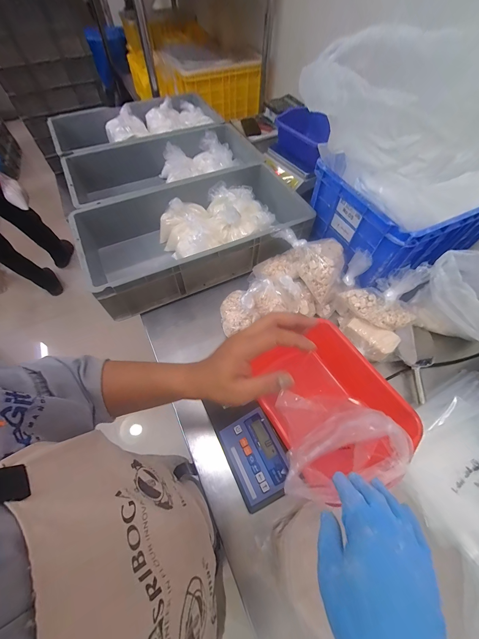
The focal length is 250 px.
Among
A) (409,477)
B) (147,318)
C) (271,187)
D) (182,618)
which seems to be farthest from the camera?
(271,187)

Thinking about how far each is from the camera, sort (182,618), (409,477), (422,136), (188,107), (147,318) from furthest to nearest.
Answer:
(188,107) > (147,318) > (409,477) > (422,136) > (182,618)

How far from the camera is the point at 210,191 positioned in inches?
35.05

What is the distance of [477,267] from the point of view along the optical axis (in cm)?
53.3

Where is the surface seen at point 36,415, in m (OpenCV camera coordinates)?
(-0.198, 0.094, 0.243)

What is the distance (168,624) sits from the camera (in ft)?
0.716

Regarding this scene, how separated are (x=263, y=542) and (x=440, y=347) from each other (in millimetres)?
673

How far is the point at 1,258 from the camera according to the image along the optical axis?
1.764 metres

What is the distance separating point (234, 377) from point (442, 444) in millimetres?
562

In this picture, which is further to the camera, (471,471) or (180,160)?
(180,160)

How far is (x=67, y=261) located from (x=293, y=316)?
87.18 inches

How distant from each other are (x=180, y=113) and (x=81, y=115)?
1.472 ft

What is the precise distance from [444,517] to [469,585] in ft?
0.308

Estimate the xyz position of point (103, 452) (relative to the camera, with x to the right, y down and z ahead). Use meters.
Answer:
(-0.153, 0.149, 0.279)

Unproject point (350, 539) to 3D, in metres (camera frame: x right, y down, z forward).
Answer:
(0.097, 0.191, 0.216)

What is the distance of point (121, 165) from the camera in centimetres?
103.0

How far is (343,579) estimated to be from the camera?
0.198 metres

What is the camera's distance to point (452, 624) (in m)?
0.411

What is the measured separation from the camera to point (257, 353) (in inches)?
11.08

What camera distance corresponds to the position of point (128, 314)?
71.0 centimetres

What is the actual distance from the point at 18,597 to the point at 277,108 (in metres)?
1.804

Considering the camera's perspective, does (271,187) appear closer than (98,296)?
No

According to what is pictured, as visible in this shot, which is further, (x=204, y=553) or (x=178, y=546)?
(x=204, y=553)
